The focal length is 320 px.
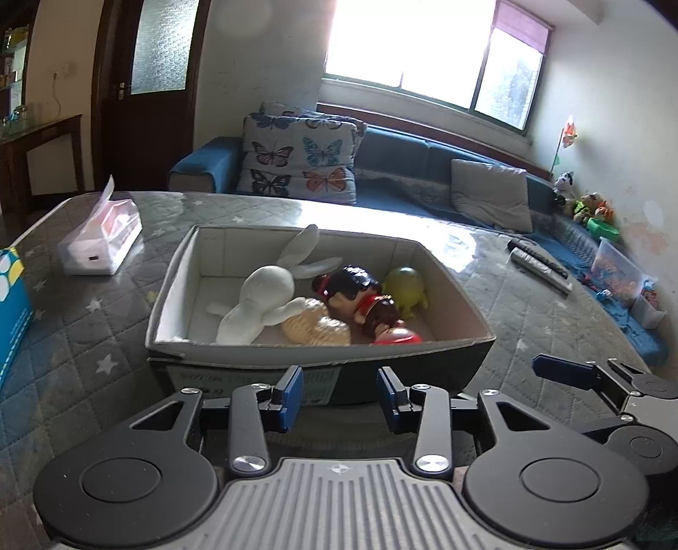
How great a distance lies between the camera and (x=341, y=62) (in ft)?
6.808

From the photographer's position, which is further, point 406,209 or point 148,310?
point 406,209

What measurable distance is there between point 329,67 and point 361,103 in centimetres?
44.6

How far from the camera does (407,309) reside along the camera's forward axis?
35.9cm

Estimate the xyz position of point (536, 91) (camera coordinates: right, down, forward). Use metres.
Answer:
(1.916, -2.036, 2.154)

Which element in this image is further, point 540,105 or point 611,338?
point 540,105

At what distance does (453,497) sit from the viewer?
49mm

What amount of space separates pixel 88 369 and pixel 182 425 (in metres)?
0.246

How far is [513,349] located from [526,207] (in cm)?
190.8

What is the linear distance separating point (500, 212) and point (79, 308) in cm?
209.8

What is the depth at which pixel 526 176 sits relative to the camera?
1793 millimetres

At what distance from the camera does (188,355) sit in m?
0.183

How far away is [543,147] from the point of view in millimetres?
2228

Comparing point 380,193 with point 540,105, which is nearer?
point 380,193

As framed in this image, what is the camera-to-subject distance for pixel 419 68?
2141 mm

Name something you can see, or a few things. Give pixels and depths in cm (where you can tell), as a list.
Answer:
- black-haired doll [361, 291]: 31.5 cm
- cream knitted toy [316, 325]: 27.7 cm
- dark cardboard box [323, 374]: 21.1 cm
- butterfly cushion [301, 155]: 149.7 cm
- white rabbit toy [262, 296]: 27.8 cm
- red toy [397, 336]

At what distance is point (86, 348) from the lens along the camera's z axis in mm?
234

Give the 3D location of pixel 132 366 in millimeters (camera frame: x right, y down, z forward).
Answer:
(-192, 63, 238)
